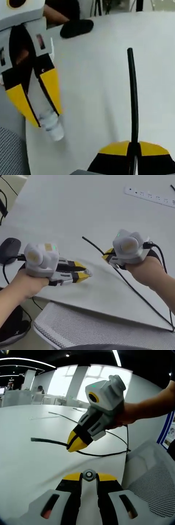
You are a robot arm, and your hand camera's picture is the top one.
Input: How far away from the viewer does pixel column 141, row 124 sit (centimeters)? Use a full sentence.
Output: Relative to the camera, pixel column 141, row 124 sits at a depth of 17.1 cm.
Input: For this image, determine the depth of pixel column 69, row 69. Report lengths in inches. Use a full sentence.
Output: Pixel column 69, row 69 lies at roughly 10.5 in from the camera.
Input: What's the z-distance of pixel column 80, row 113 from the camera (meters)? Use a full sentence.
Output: Pixel column 80, row 113 appears at a camera distance of 0.206 m.
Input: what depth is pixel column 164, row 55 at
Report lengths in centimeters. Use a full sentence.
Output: Pixel column 164, row 55 has a depth from the camera of 23.4 cm.
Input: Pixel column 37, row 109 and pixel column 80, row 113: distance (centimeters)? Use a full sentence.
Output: The actual distance between pixel column 37, row 109 and pixel column 80, row 113 is close to 9.0 cm.
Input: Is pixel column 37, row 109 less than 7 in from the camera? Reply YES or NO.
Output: NO
